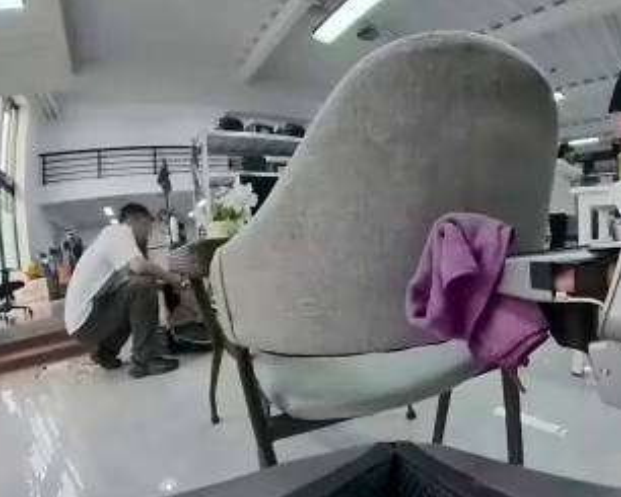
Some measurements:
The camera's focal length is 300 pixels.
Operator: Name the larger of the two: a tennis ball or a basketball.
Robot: A basketball.
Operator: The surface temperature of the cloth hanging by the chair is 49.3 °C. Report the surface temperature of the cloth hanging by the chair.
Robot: 49.3 °C
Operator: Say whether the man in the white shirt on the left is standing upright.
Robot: No, he is crouching.
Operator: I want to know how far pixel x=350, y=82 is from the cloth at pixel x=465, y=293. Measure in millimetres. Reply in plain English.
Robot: I get 184 mm.
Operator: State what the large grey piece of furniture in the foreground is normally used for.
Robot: Sitting on.
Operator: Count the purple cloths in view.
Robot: There is one purple cloth.
